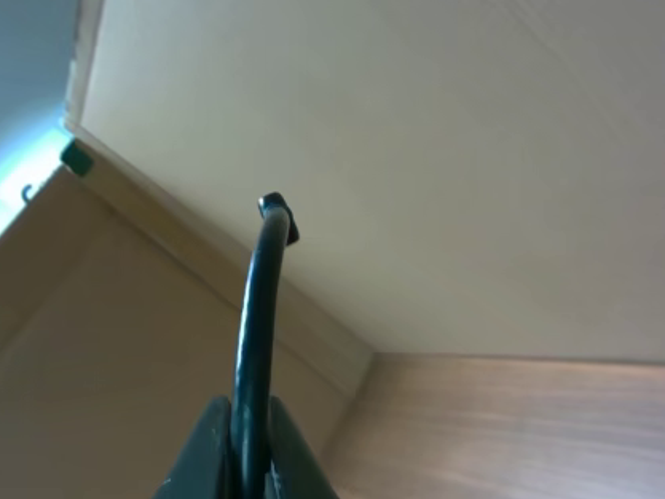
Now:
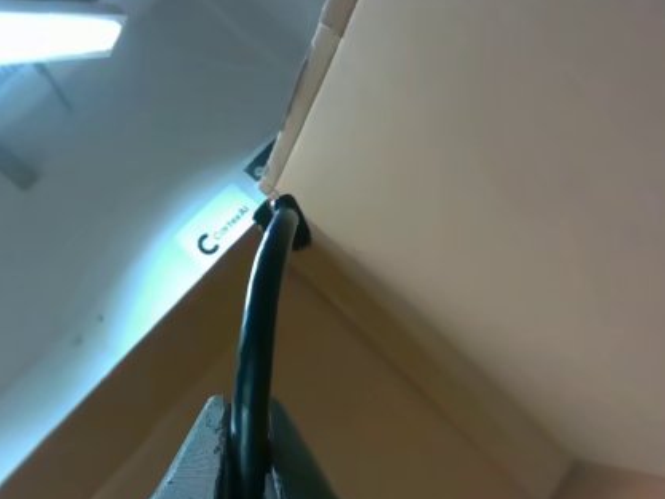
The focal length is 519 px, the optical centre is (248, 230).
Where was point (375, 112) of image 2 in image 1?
[159, 34]
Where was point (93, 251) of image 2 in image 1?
out of view
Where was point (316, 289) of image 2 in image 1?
[134, 227]
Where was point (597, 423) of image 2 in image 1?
[386, 318]
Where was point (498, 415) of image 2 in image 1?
[312, 325]
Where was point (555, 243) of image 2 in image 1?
[332, 158]
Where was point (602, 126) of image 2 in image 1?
[350, 41]
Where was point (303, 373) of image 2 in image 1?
[127, 313]
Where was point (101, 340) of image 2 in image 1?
out of view
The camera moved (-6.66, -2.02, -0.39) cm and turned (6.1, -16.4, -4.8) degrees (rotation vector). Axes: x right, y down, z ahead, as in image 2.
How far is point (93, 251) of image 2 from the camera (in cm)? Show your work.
In image 1: out of view, so can't triangulate
Depth ≈ 227.3 cm
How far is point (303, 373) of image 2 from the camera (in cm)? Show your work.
In image 1: (127, 313)
Lens distortion: small
With the camera's turn undone = (127, 313) rotated by (-6.1, 16.4, 4.8) degrees = (268, 364)
Shift in x = 268 - 303 = -35 px
Pixels from centre = 268 - 248 = 20 px
Depth = (focal length * move right - pixels from centre * move ahead) / shift = (519 * (-6.66) - 20 * (-0.39)) / (-35) = (-3456.54 - (-7.8)) / (-35) = -3448.74 / (-35) = 98.5 cm
